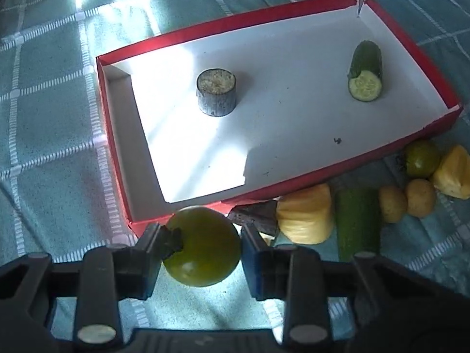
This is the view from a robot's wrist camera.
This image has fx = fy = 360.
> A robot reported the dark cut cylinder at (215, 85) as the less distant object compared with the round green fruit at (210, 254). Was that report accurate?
No.
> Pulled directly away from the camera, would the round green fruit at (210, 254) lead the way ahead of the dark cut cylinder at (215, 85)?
No.
